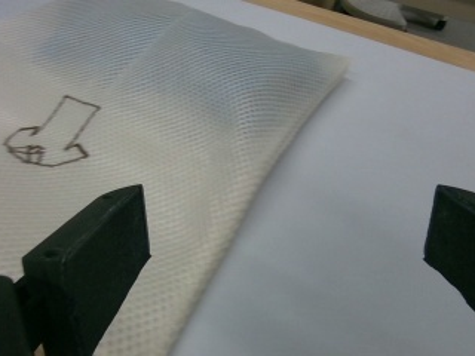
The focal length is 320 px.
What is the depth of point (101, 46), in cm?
25.4
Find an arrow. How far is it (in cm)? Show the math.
Pixel: (49, 134)
Edge pixels: (26, 162), (98, 109)
Apparent span = sqrt((98 - 26)**2 + (162 - 109)**2) = 89 px
Real span ~ 5.8 cm
Distance from the camera = focal length * real span / apparent span = 320 * 5.8 / 89 = 20.9 cm
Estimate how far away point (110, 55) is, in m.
0.250
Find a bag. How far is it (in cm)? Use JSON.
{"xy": [138, 111], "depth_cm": 22.8}
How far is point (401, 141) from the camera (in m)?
0.248
